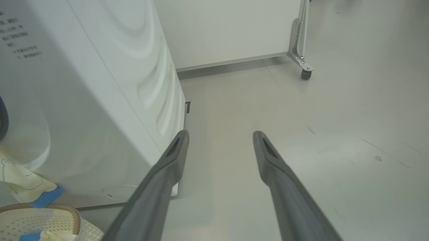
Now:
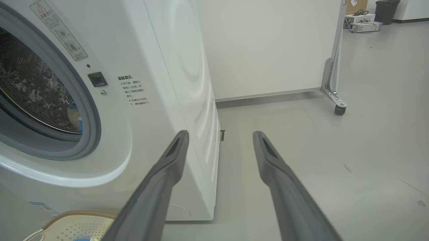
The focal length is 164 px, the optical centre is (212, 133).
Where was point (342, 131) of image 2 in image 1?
[307, 95]
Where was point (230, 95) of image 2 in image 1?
[194, 63]
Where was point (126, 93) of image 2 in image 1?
[5, 41]
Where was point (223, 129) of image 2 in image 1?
[188, 100]
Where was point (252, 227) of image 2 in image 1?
[219, 198]
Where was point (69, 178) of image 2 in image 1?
out of view
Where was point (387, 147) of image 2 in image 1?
[349, 109]
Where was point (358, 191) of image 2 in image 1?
[320, 153]
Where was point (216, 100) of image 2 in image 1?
[178, 70]
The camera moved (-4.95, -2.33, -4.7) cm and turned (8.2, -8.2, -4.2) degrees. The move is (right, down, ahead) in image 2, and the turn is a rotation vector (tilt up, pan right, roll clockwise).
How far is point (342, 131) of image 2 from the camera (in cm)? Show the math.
In image 1: (307, 95)
Lens distortion: small
With the camera's turn undone = (307, 95) rotated by (-8.2, 8.2, 4.2) degrees = (341, 125)
Parallax in y = 125 - 131 = -6 px, too small to triangulate
Depth: about 71.0 cm
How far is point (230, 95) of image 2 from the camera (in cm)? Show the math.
In image 1: (194, 63)
Lens distortion: small
With the camera's turn undone = (194, 63) rotated by (-8.2, 8.2, 4.2) degrees = (222, 89)
Parallax in x = 222 - 230 = -8 px, too small to triangulate
Depth: about 97.0 cm
